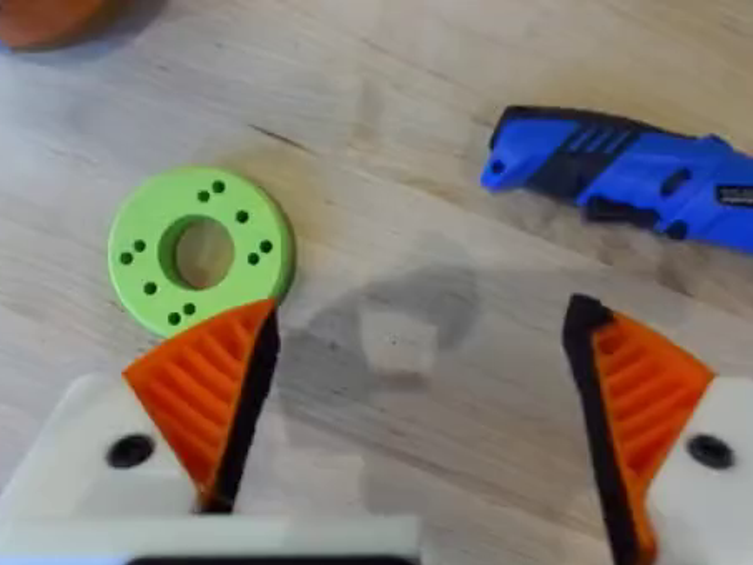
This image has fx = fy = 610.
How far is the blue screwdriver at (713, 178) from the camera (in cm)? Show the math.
Physical size: about 4.8 cm
Edges: (700, 241), (722, 141)
Size in the image = sqrt((722 - 700)^2 + (241 - 141)^2) = 102 px
Depth = focal length * physical size / size in the image = 610 * 4.8 / 102 = 28.7 cm
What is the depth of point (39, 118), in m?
0.322
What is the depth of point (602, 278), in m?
0.322
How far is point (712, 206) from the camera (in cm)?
28.0
